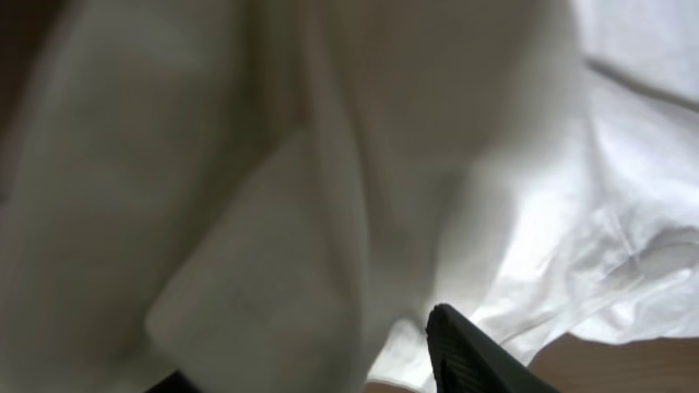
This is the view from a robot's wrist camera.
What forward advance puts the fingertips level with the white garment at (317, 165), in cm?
Roughly 3.3 cm ahead of the tips.
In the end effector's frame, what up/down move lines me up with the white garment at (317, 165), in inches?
Move the gripper 1.3 in up.
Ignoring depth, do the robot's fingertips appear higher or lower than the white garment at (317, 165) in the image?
In the image, the robot's fingertips appear lower than the white garment at (317, 165).
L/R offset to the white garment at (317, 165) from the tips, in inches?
Just about 0.4 in to the left.
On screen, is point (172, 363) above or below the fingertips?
Point (172, 363) appears below the fingertips in the picture.
